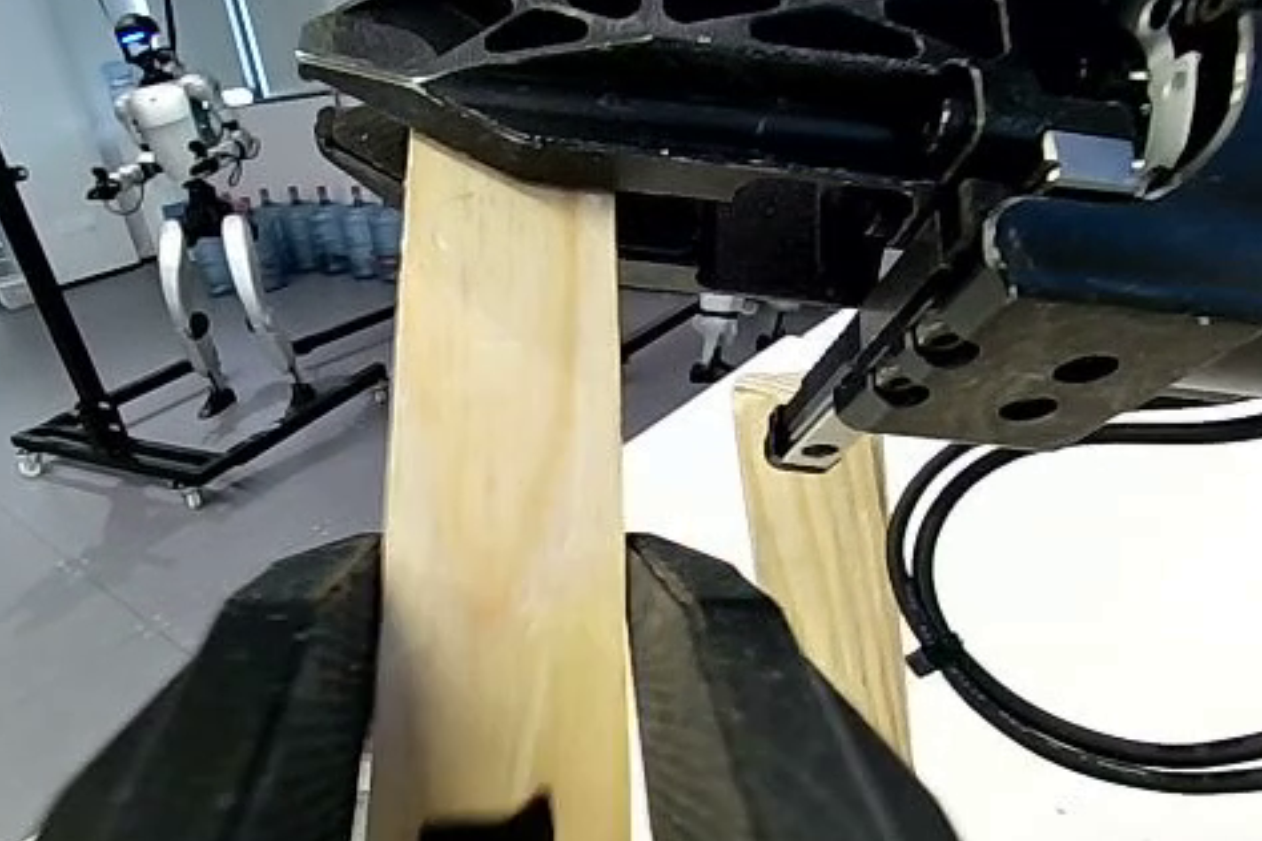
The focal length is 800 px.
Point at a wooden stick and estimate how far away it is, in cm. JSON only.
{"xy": [501, 709], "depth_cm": 8.7}
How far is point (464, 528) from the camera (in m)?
0.094
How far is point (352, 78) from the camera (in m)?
0.109
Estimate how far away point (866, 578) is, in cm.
21.3
